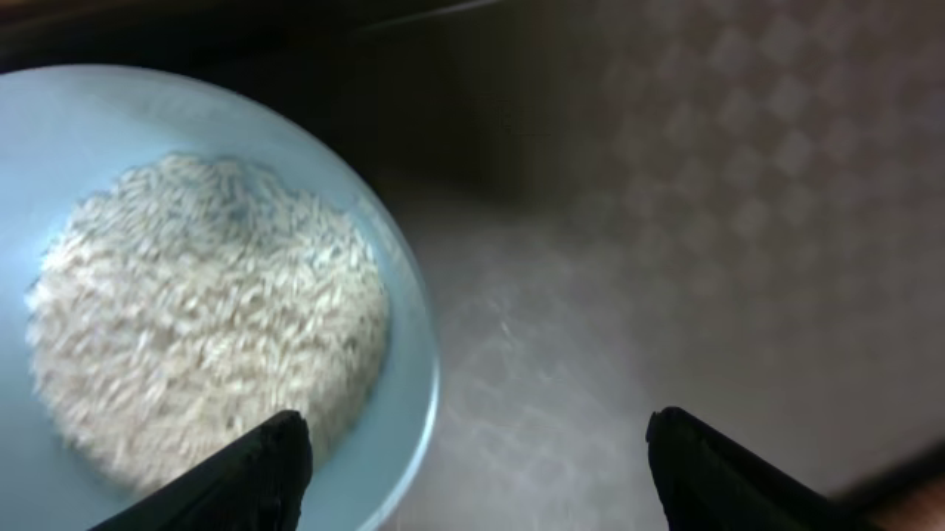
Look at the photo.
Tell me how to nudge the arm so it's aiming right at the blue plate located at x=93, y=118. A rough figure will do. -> 8 centimetres left; 6 centimetres up
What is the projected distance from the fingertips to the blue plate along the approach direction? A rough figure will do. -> 3 centimetres
